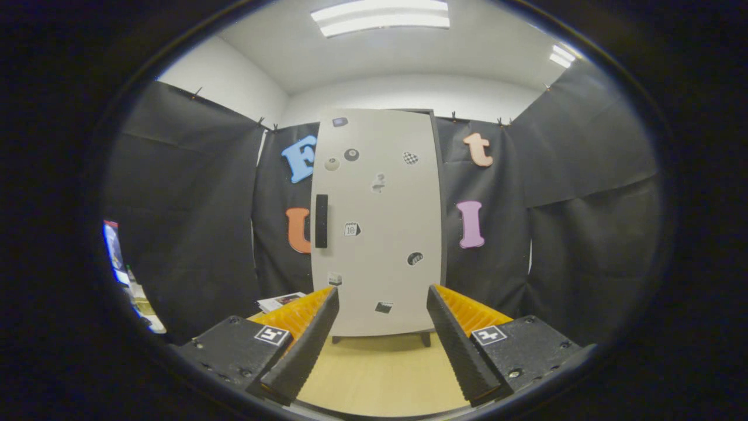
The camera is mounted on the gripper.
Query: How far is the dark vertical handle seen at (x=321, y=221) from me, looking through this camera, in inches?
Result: 17.7 in.
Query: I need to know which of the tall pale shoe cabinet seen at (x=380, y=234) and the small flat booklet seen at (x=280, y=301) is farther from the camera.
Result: The small flat booklet.
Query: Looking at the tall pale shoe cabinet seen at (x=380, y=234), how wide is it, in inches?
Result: 13.6 in.
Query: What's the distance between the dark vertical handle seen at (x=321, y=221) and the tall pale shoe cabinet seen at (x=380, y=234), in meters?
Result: 0.151 m.
